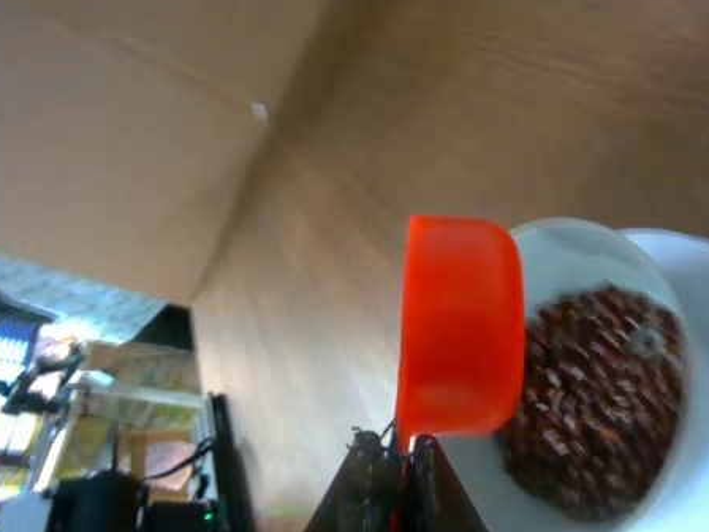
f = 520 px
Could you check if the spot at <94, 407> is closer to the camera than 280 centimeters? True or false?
true

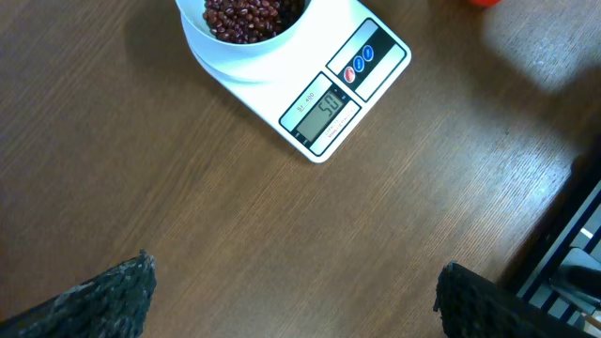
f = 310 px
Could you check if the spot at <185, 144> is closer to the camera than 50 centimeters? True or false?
true

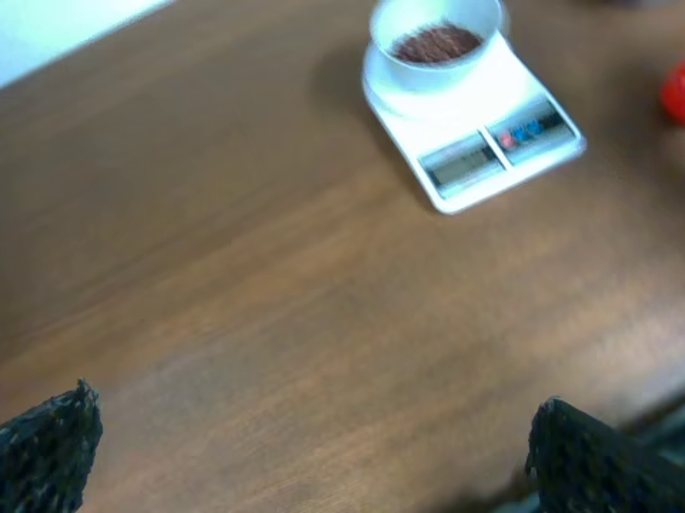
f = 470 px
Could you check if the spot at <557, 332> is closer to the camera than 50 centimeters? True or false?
true

